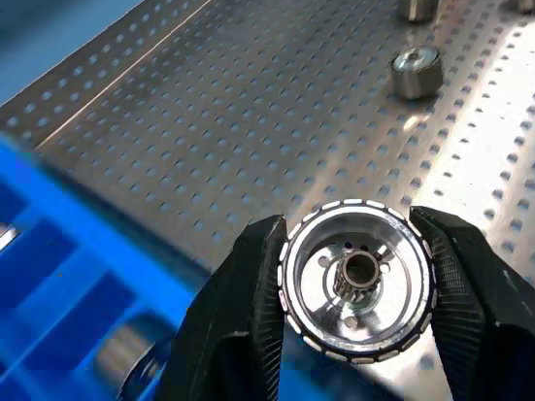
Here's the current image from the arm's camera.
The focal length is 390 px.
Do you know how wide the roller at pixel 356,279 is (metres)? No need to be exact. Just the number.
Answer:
0.04
